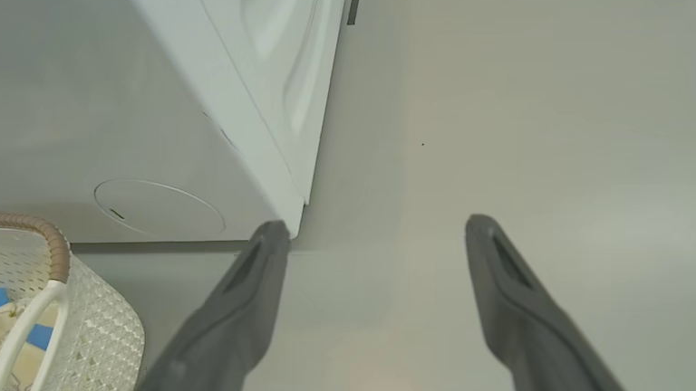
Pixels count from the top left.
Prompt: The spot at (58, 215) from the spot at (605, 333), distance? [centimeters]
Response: 47.8 cm

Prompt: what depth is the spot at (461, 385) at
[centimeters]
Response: 35.4 cm or so.

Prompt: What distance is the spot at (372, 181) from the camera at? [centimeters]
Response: 47.8 cm, roughly.

